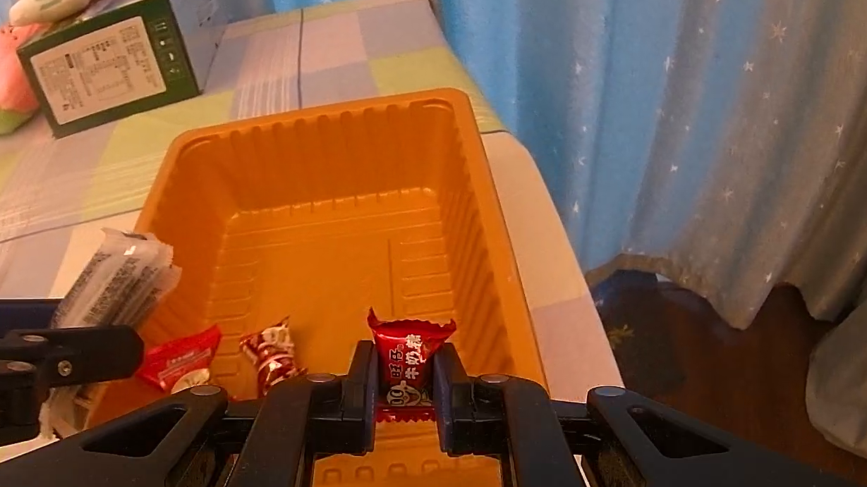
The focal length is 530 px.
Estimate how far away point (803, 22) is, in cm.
63.6
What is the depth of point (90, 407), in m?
0.160
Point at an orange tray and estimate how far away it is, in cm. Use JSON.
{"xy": [317, 216], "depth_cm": 38.2}
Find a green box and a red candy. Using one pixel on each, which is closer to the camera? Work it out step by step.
Green box: at (141, 48), depth: about 49.9 cm
Red candy: at (403, 344), depth: about 14.4 cm
Compare the depths: 14.4 < 49.9
Answer: red candy
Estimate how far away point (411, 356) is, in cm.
14.2
